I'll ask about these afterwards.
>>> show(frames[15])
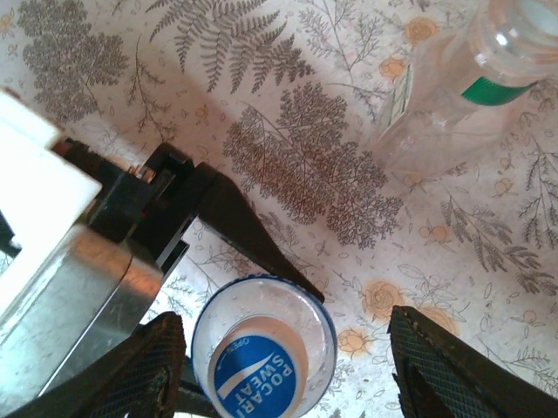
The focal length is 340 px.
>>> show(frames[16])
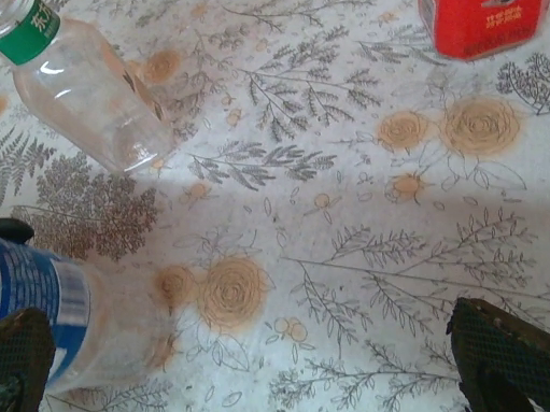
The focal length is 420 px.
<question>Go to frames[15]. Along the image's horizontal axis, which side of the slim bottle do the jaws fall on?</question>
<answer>left</answer>
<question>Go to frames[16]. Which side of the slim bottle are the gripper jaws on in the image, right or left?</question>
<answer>right</answer>
